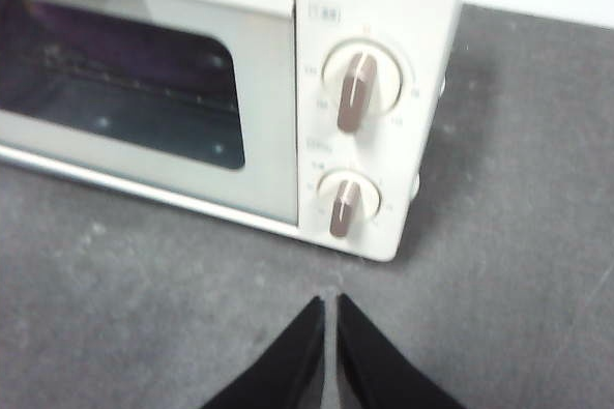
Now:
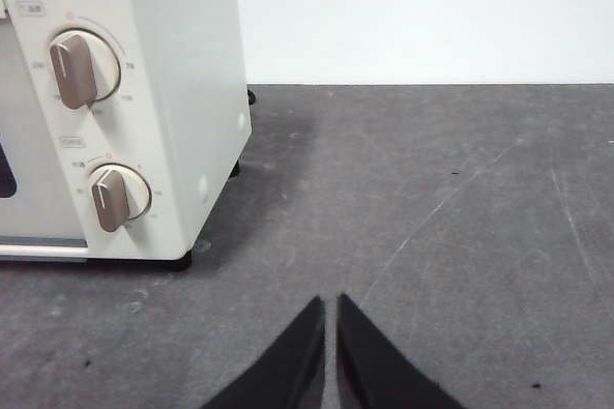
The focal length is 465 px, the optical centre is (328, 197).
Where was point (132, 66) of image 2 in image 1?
[416, 94]
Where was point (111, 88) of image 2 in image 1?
[383, 109]
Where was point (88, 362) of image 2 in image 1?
hidden
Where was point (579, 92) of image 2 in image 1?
out of view
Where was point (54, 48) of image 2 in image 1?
[351, 78]
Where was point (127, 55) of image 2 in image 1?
[416, 81]
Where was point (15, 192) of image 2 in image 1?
[242, 166]
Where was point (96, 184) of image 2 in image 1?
[340, 200]
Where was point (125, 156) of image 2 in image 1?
[369, 169]
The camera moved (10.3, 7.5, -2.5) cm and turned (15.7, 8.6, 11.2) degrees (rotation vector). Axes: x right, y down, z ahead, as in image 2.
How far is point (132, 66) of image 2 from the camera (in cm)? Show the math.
Match in image 1: (416, 94)
Lens distortion: small
With the camera's turn undone = (416, 94) rotated by (-15.7, -8.6, -11.2) degrees = (335, 215)
Disparity in x = 335 - 132 = 203 px
Pixels from centre = 335 - 328 = 7 px
Depth = (focal length · move right - pixels from centre · move ahead) / disparity = (465 · 10.3 - 7 · (-2.5)) / 203 = (4789.5 - (-17.5)) / 203 = 4807 / 203 = 23.7 cm
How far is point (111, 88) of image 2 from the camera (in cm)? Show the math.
Match in image 1: (383, 109)
Lens distortion: small
With the camera's turn undone = (383, 109) rotated by (-15.7, -8.6, -11.2) degrees = (307, 235)
Disparity in x = 307 - 111 = 196 px
Pixels from centre = 307 - 328 = -21 px
Depth = (focal length · move right - pixels from centre · move ahead) / disparity = (465 · 10.3 - (-21) · (-2.5)) / 196 = (4789.5 - 52.5) / 196 = 4737 / 196 = 24.2 cm
